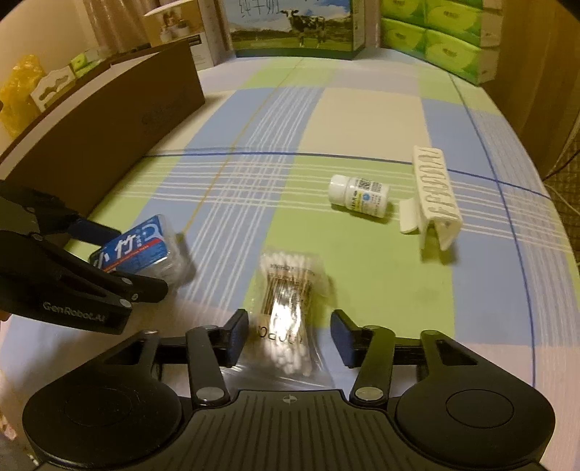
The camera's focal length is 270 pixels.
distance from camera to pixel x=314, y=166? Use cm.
25.6
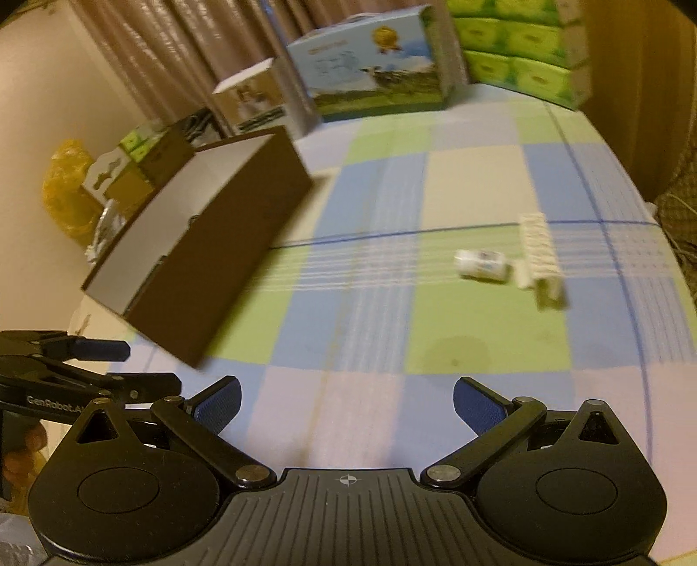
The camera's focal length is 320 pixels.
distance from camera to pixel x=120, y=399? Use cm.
14.5
